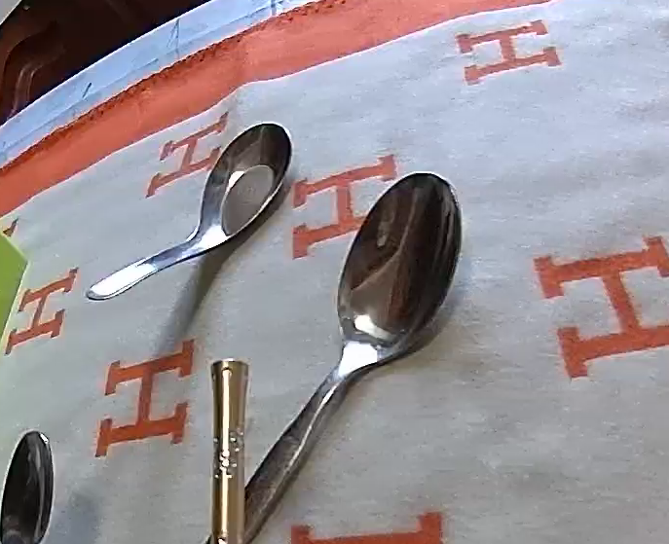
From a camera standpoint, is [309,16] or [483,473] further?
[309,16]

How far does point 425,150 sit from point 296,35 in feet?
0.520

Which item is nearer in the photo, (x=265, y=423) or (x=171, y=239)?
(x=265, y=423)

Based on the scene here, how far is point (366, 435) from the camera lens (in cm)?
17.4

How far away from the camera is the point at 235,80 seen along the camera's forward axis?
0.349m

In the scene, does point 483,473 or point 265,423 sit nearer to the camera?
point 483,473

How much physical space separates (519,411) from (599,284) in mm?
50

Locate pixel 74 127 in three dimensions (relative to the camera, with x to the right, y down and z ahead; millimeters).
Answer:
(-193, -122, 427)

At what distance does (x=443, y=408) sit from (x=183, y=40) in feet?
1.286

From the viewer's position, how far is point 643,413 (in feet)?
0.478

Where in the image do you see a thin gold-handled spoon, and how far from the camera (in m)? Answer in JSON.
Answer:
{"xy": [227, 459], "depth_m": 0.125}

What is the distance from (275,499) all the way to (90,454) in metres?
0.092

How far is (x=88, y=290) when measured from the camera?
0.281 m

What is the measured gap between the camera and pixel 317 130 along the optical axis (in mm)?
281

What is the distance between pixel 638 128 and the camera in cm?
20.8

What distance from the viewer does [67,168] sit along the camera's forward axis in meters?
0.388

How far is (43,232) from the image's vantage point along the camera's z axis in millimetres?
348

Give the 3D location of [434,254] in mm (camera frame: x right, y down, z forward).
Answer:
(31, -6, 182)
